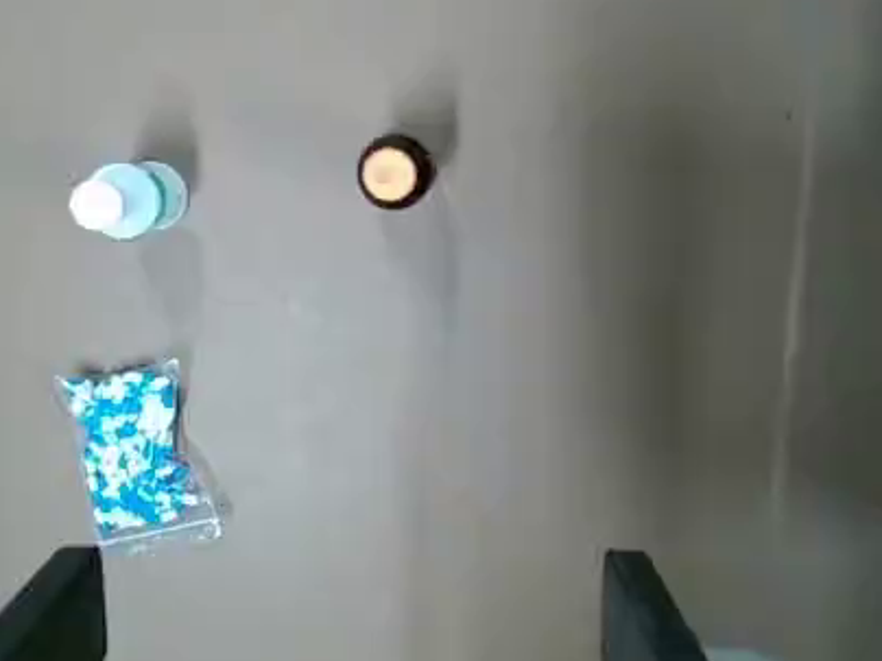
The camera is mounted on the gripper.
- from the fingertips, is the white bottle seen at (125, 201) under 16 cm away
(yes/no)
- No
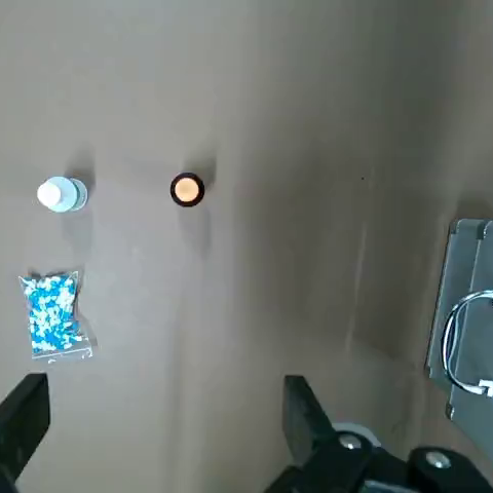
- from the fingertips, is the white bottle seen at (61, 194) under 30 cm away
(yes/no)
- No
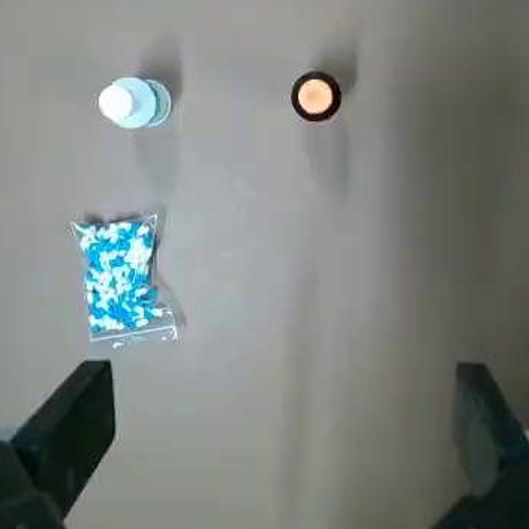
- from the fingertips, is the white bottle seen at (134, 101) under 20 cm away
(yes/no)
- No
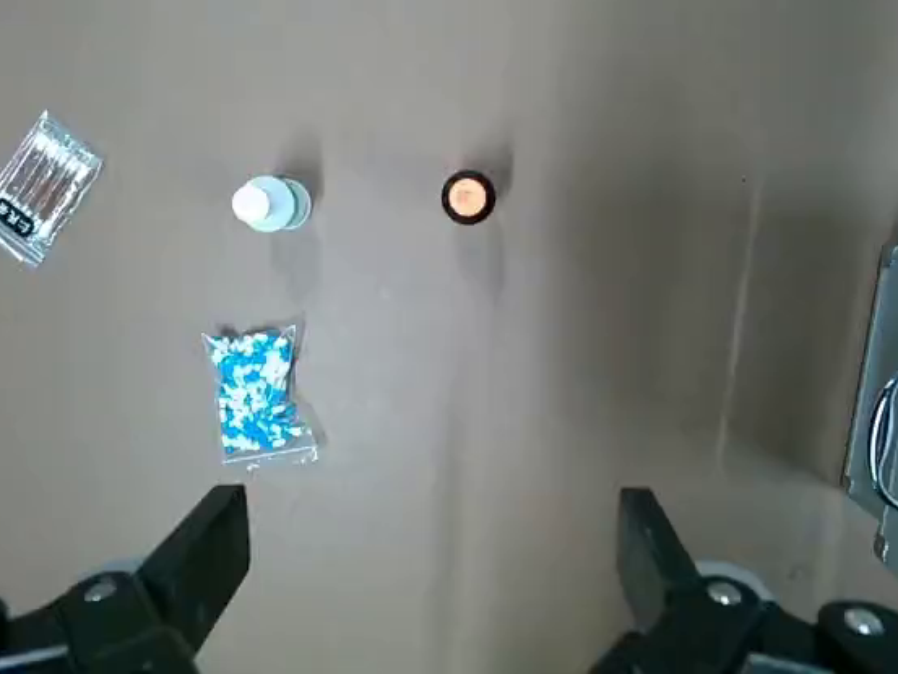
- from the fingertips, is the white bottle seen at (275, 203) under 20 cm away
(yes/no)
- No
